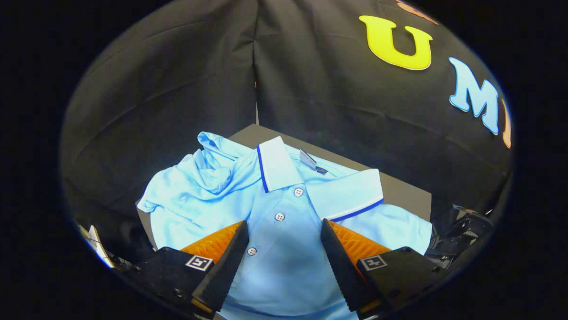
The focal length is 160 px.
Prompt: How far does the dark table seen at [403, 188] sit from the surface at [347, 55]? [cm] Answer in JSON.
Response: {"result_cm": 60.1}

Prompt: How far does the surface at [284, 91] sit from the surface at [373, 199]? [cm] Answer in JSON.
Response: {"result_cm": 65.2}

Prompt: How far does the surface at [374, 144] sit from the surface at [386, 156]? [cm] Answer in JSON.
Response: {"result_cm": 9.5}

